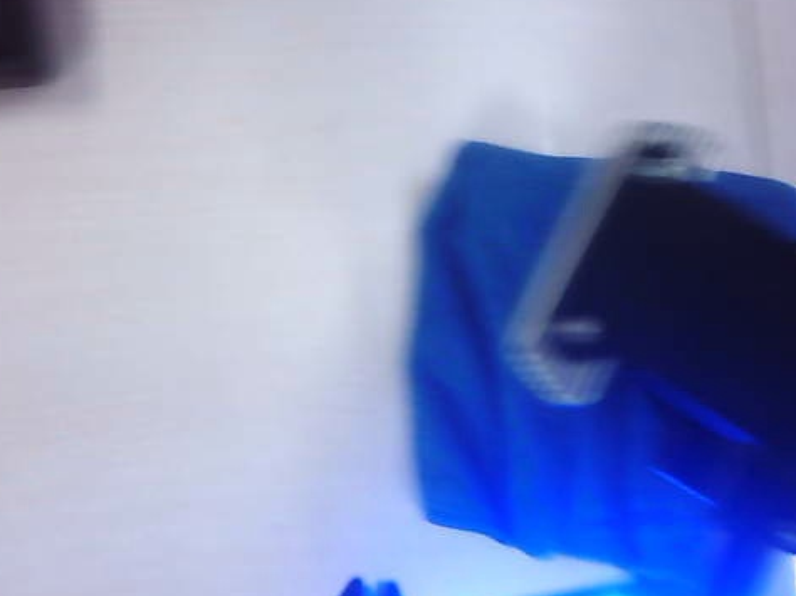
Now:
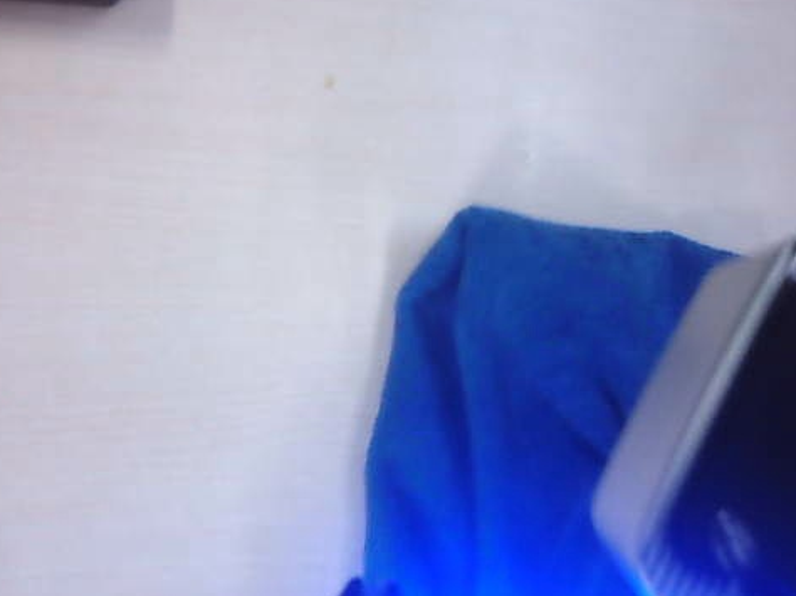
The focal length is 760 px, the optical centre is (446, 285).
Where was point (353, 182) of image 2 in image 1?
[267, 195]
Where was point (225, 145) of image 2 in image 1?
[155, 181]
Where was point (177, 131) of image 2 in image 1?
[113, 176]
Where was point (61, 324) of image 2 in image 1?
[40, 343]
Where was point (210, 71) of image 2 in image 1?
[134, 123]
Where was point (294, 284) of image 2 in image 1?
[229, 286]
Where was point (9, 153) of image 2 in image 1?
out of view
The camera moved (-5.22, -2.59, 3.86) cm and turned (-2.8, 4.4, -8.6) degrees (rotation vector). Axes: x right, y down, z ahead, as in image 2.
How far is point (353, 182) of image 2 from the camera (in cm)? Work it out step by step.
Match in image 1: (267, 195)
Lens distortion: small
With the camera's turn undone = (267, 195) rotated by (2.8, -4.4, 8.6) degrees = (222, 124)
Parallax in x = 222 - 353 = -131 px
Pixels from centre = 222 - 446 = -224 px
Depth = (focal length * move right - pixels from centre * move ahead) / parallax = (760 * (-5.22) - (-224) * 3.86) / (-131) = (-3967.2 - (-864.64)) / (-131) = -3102.56 / (-131) = 23.7 cm
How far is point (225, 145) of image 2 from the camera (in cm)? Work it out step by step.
Match in image 1: (155, 181)
Lens distortion: small
With the camera's turn undone = (155, 181) rotated by (2.8, -4.4, 8.6) degrees = (106, 90)
Parallax in x = 106 - 225 = -119 px
Pixels from centre = 106 - 446 = -340 px
Depth = (focal length * move right - pixels from centre * move ahead) / parallax = (760 * (-5.22) - (-340) * 3.86) / (-119) = (-3967.2 - (-1312.4)) / (-119) = -2654.8 / (-119) = 22.3 cm
